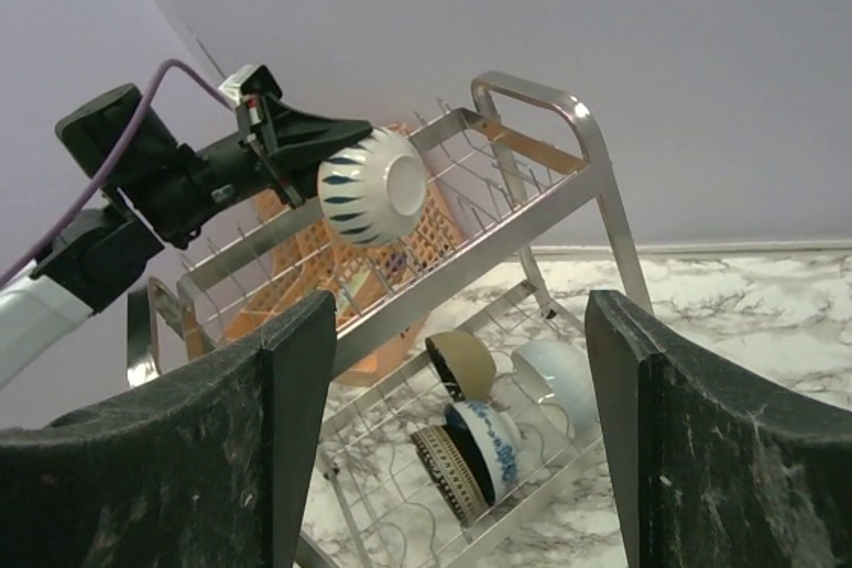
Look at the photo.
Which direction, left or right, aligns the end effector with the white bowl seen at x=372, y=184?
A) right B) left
B

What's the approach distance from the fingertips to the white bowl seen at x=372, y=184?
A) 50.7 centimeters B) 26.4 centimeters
B

